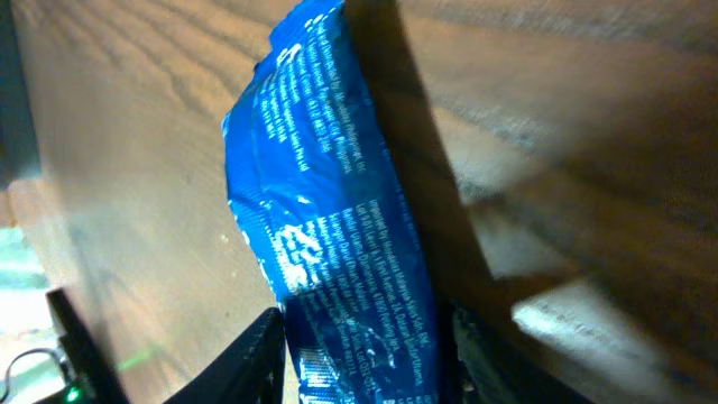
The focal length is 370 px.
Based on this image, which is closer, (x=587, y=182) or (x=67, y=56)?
(x=587, y=182)

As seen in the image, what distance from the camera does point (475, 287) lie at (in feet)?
0.296

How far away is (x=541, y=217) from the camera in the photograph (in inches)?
3.00

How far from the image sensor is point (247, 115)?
0.280 feet

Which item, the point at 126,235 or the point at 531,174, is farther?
the point at 126,235

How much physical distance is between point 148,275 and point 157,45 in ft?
0.533

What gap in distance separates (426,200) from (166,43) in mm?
144

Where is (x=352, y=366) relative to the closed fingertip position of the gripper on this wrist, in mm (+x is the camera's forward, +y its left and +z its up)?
(-13, 0, -3)

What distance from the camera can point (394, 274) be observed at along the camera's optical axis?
78 mm

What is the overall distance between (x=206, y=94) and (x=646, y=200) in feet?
0.491

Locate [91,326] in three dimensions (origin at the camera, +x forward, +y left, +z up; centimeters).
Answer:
(45.5, 33.4, -15.9)

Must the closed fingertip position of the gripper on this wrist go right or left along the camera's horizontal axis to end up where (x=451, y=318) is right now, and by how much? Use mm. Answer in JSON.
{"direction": "right", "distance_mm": 24}

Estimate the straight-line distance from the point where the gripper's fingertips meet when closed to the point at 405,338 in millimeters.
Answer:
20

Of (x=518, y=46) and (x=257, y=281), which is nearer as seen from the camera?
(x=518, y=46)

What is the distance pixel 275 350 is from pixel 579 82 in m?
0.084

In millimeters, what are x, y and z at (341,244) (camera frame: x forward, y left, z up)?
(79, 3, -9)

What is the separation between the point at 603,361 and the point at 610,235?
0.028m

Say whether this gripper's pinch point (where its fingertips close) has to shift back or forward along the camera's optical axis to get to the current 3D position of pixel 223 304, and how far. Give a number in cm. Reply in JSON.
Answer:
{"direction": "forward", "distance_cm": 9.1}

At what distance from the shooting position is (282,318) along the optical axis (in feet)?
0.299

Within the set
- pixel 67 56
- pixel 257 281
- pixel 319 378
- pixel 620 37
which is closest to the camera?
pixel 620 37

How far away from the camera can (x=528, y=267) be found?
8.0cm

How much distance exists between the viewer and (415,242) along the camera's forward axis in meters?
0.080

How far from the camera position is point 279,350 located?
0.088m

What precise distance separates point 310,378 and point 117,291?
0.316m

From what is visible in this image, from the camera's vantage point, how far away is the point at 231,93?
0.457ft

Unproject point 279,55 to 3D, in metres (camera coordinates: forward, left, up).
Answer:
(0.083, 0.017, 0.033)

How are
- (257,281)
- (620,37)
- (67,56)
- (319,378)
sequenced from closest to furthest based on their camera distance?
(620,37) → (319,378) → (257,281) → (67,56)
